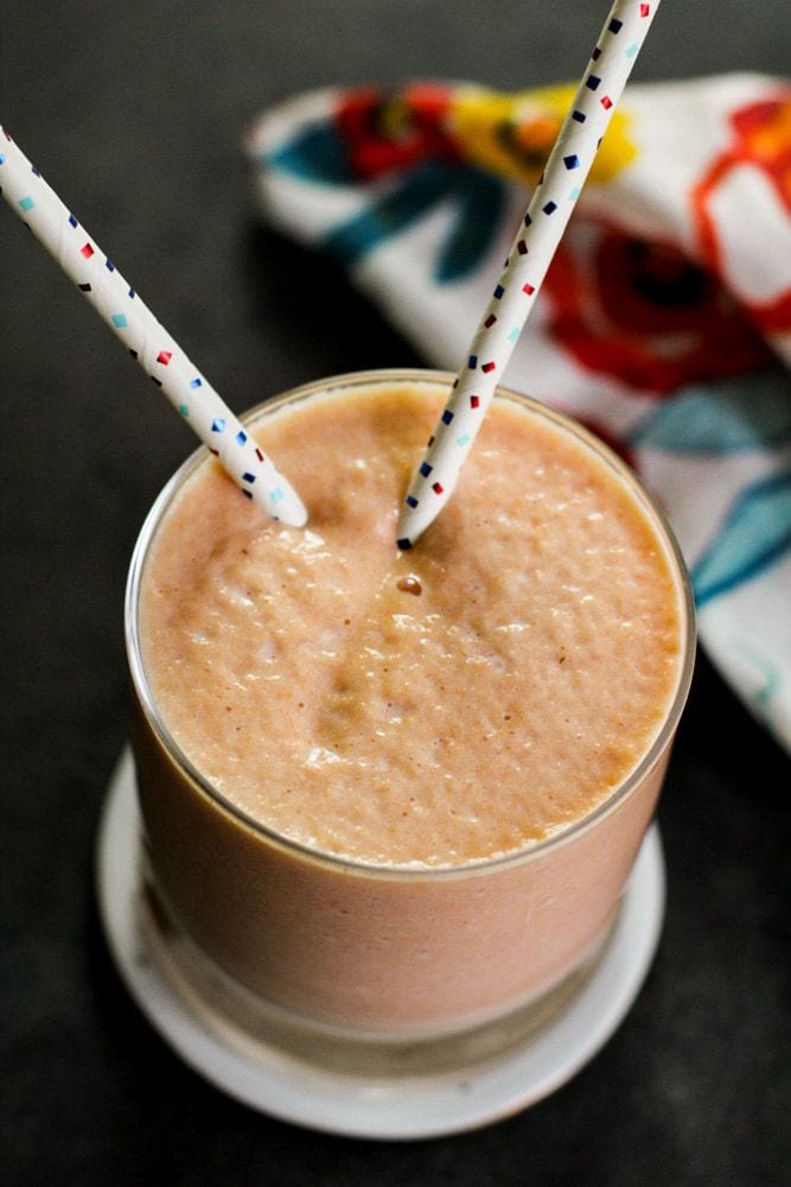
Compare the depth of the glass rim and the white saucer; which is closer to the camera? Reply in plain English.
Answer:
Comparing the glass rim and the white saucer, the smaller distance from the camera belongs to the glass rim.
distance from camera to the papaya smoothie? Reply in plain English.
Answer:
The range from the camera to the papaya smoothie is 36.3 centimetres.
Report the depth value at the smoothie glass. Reply in plain English.
Answer:
In this image, the depth of the smoothie glass is roughly 35.7 centimetres.
From the camera, how far is the spot at (357, 251)? Reply in plain English.
Answer:
The depth of the spot at (357, 251) is 53.1 centimetres.
What is the true 3D distance from the white saucer at (348, 1089) to the spot at (357, 251)? Reply in plain English.
Answer:
Measured in 3D, the distance from the white saucer at (348, 1089) to the spot at (357, 251) is 19.5 centimetres.
camera to the spot at (94, 535) distance pls
Reply in plain English.
Answer:
In camera coordinates, the spot at (94, 535) has a depth of 49.9 centimetres.
